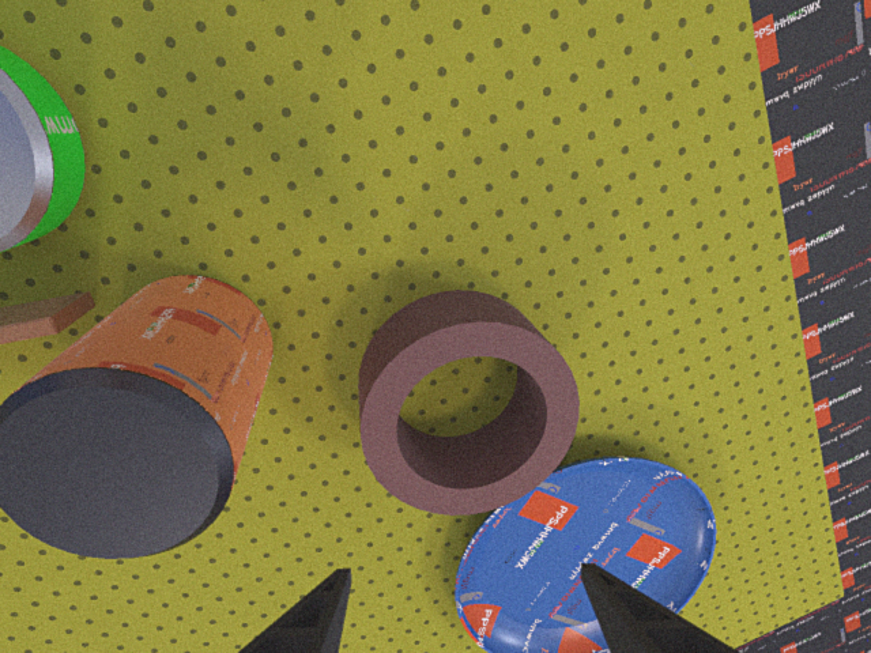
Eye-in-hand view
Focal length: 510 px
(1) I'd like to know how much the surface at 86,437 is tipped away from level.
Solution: 0 degrees
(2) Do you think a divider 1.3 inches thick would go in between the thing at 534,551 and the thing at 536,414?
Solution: no
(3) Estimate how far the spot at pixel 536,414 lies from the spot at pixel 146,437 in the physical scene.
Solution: 7.2 inches
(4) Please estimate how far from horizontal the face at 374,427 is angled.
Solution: 0 degrees
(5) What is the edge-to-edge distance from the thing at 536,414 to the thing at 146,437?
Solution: 1.8 inches
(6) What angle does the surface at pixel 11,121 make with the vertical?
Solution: 90 degrees
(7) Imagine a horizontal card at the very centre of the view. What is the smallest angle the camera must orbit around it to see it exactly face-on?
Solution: 24 degrees
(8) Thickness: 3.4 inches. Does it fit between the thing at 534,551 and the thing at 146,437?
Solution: yes
